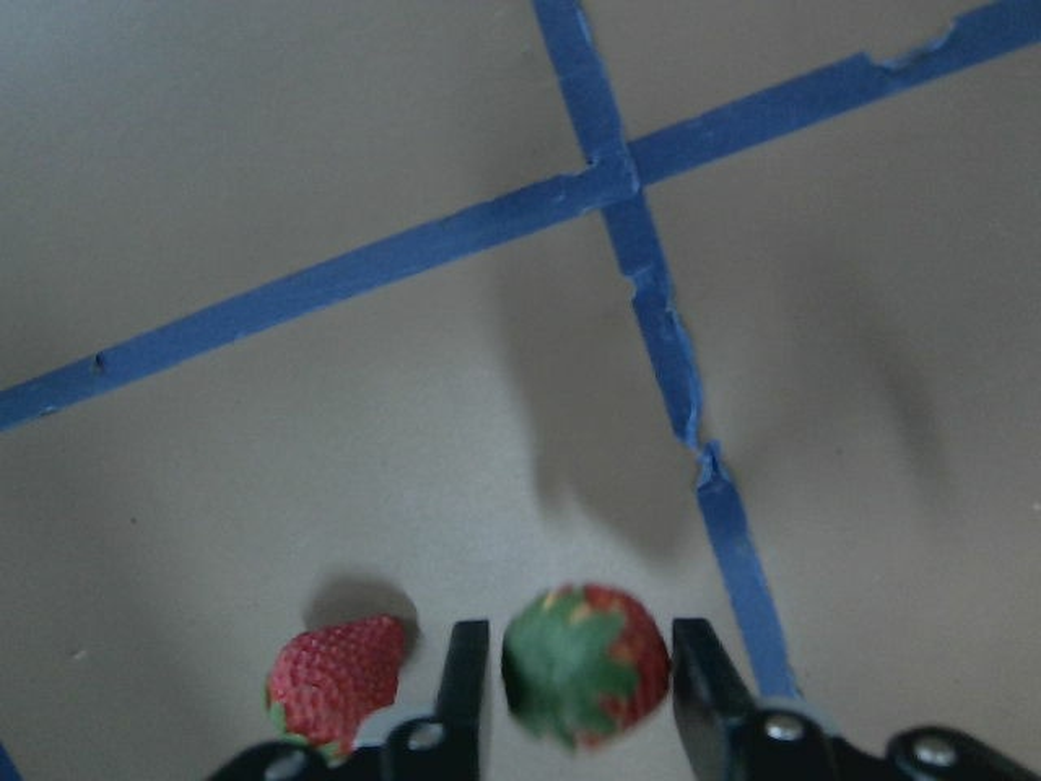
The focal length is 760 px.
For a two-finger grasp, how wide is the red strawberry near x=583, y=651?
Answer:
about 3.2 centimetres
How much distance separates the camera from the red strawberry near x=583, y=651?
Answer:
about 14.1 centimetres
